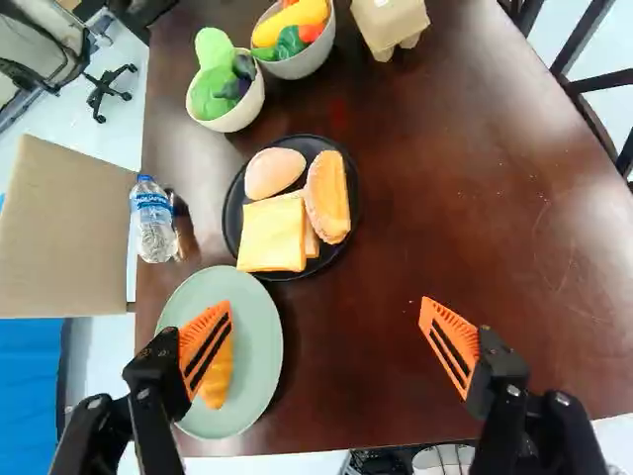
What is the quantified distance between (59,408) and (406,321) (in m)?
2.422

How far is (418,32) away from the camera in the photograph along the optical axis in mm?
366

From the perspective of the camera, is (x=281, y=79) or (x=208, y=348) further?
(x=281, y=79)

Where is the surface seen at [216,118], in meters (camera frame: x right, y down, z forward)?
(-0.203, -0.239, 0.435)

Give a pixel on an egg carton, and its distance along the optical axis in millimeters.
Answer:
(390,22), 353 millimeters

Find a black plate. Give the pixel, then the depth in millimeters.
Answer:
(233,215), 428 millimeters

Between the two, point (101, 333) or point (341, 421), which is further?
point (101, 333)

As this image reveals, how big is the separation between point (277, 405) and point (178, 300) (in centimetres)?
25.2

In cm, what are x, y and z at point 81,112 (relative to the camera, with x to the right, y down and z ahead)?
(-258.9, -143.5, 242.1)

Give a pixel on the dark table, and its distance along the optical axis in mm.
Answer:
[415,198], 337 mm

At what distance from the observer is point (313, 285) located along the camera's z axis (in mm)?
359

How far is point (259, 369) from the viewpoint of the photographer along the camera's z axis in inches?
13.70

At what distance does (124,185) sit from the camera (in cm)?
79.1

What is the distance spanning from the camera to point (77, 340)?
1.601 meters

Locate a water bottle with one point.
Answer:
(153, 219)

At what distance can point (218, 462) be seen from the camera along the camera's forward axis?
1.075 meters

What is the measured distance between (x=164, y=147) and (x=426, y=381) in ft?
2.324

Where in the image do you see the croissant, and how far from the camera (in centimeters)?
(219, 380), 34.2 centimeters

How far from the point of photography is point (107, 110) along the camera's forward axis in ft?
7.295

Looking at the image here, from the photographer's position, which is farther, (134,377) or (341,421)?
(341,421)

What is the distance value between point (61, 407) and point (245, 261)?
2.255 meters

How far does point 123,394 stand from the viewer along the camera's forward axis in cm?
136.4
